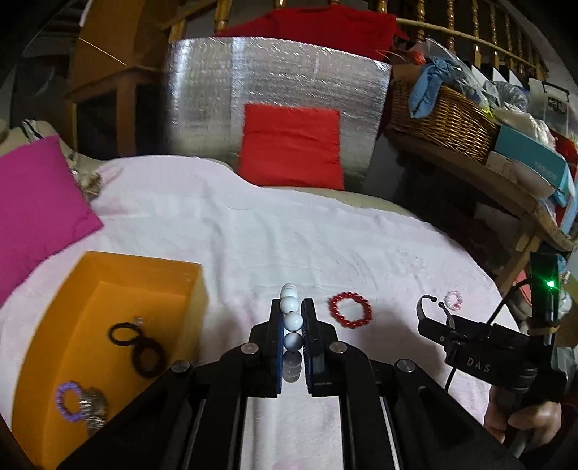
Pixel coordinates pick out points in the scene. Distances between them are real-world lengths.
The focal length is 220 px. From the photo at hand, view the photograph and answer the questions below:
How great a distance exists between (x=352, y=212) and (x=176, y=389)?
0.563 metres

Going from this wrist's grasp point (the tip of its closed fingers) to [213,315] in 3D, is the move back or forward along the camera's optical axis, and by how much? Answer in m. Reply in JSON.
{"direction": "forward", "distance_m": 0.124}

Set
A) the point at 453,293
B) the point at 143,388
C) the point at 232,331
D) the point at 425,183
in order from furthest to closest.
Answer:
the point at 425,183 > the point at 453,293 > the point at 232,331 > the point at 143,388

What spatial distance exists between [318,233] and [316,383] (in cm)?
38.9

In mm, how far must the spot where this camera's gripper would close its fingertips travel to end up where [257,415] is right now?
131

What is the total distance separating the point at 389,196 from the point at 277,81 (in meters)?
0.825

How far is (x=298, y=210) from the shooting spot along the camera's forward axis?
0.522m

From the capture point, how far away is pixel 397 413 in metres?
0.047

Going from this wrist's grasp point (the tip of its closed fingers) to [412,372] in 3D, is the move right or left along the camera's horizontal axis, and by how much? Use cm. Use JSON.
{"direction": "right", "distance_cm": 4.3}

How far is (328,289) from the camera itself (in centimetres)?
31.5

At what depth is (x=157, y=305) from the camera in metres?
0.246

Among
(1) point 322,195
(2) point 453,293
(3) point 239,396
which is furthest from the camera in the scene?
(1) point 322,195

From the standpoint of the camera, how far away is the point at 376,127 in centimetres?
86.8

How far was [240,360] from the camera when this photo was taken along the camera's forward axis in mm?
71

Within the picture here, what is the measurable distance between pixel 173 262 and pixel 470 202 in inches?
40.83

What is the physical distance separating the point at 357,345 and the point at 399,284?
0.159m

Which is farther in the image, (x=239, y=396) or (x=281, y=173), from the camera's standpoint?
(x=281, y=173)

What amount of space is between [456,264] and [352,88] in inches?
32.31

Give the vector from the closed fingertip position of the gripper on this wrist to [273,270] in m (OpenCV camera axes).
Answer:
(-0.022, -0.001, 0.206)

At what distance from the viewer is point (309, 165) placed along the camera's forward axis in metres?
0.776

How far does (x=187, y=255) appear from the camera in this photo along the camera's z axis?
0.340 m

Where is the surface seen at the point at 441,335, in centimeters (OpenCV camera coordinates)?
(14.2, 8.1, 15.9)

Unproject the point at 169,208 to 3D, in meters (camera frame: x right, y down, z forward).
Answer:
(-0.287, -0.097, 0.477)

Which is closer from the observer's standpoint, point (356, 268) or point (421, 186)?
point (356, 268)

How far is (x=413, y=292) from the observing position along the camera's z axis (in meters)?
0.335

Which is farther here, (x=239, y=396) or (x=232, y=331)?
(x=232, y=331)

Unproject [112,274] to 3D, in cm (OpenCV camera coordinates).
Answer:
(-25.5, 3.8, 24.6)
